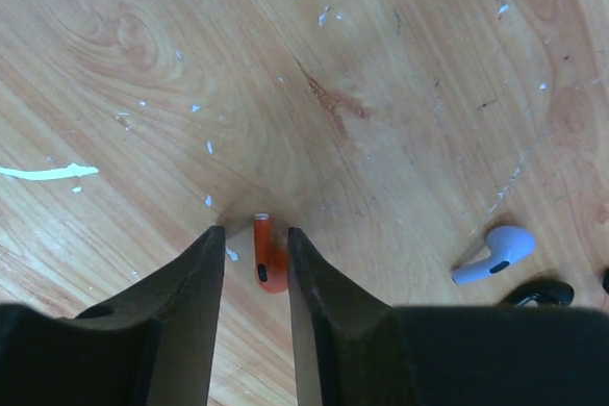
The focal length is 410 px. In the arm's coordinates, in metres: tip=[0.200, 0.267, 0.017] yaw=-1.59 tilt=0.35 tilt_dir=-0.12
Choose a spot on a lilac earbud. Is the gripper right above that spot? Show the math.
Lilac earbud: pixel (510, 244)
Where the gripper would land: (255, 236)
Offset right in the picture: about 0.092 m
Offset up in the picture: about 0.001 m
Picture right, in the arm's axes = (cos(yaw), sin(yaw)) = (cos(-1.59), sin(-1.59)) = (-0.019, -1.000)
Picture up, in the arm's axes = (-sin(yaw), cos(yaw)) = (1.000, -0.019)
Move = offset right * picture right + offset up * picture up = 0.092 * (-0.019, -1.000) + 0.001 * (1.000, -0.019) = (-0.001, -0.092) m
Target = tip + move = (0.200, 0.267) + (-0.001, -0.092) = (0.199, 0.175) m
Length of the move = sqrt((-0.001)^2 + (-0.092)^2) = 0.092 m
Lined up (within 0.02 m)? 0.092 >= 0.02, so no
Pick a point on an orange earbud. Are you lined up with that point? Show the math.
Orange earbud: pixel (272, 259)
Where the gripper would land: (255, 236)
Offset right in the picture: about 0.006 m
Offset up in the picture: about -0.011 m
Picture right, in the arm's axes = (cos(yaw), sin(yaw)) = (cos(-1.59), sin(-1.59)) = (-0.019, -1.000)
Picture up, in the arm's axes = (-sin(yaw), cos(yaw)) = (1.000, -0.019)
Move = offset right * picture right + offset up * picture up = 0.006 * (-0.019, -1.000) + (-0.011) * (1.000, -0.019) = (-0.011, -0.006) m
Target = tip + move = (0.200, 0.267) + (-0.011, -0.006) = (0.189, 0.261) m
Length of the move = sqrt((-0.011)^2 + (-0.006)^2) = 0.013 m
Lined up (within 0.02 m)? 0.013 < 0.02, so yes
